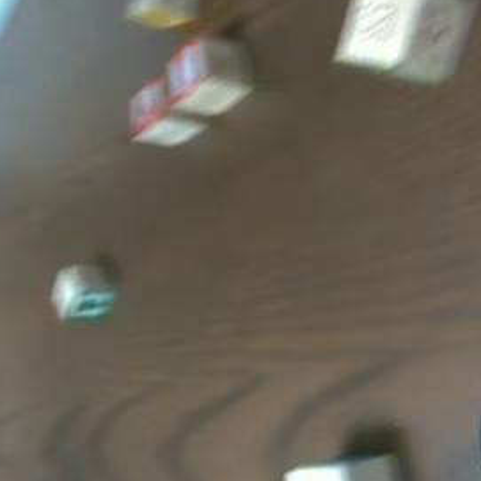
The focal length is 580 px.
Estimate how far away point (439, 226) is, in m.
0.209
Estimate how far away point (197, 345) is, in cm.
33.1
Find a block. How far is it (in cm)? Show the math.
Position in the image: (409, 18)
Opposite edges: (351, 7), (465, 39)
Apparent size = √((465 - 351)² + (39 - 7)²) = 118 px
Actual size ≈ 4.3 cm
Depth = focal length × actual size / apparent size = 580 × 4.3 / 118 = 21.1 cm
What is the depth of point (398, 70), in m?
0.208
